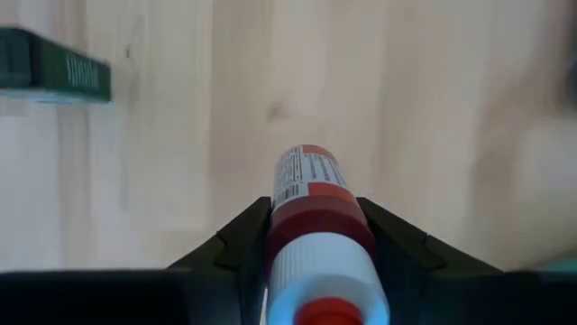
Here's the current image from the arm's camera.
How much farther from the camera is the point at x=325, y=56 than the point at x=271, y=221 in m?
Approx. 0.158 m
Determine whether the point at x=492, y=20 or the red-labelled spice bottle seen at x=310, y=208 is closer to the camera.
The red-labelled spice bottle seen at x=310, y=208
what depth is the point at x=378, y=154 at
Answer in m.
Approx. 0.254 m
If you measured straight from the red-labelled spice bottle seen at x=310, y=208 to the point at x=325, y=56 with a ruler, what would you get in m?
Approx. 0.194 m
What's the distance from my viewpoint to the point at x=372, y=234 in m?
Approx. 0.083 m
Estimate the camera's range to the point at x=382, y=46. Answer in m.
Approx. 0.244 m
the camera and the point at x=513, y=210 less than 0.6 m apart? True or false?
True
